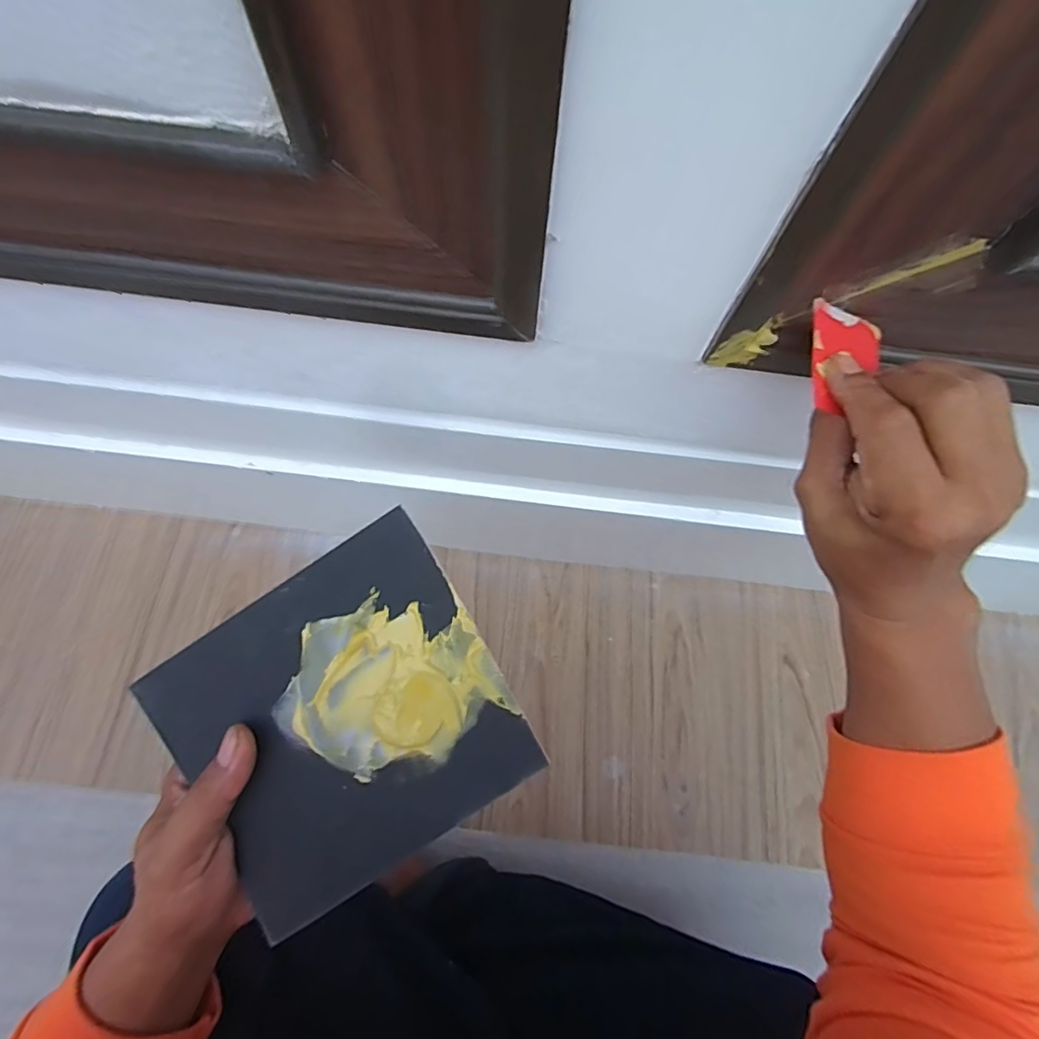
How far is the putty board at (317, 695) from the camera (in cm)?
28.1
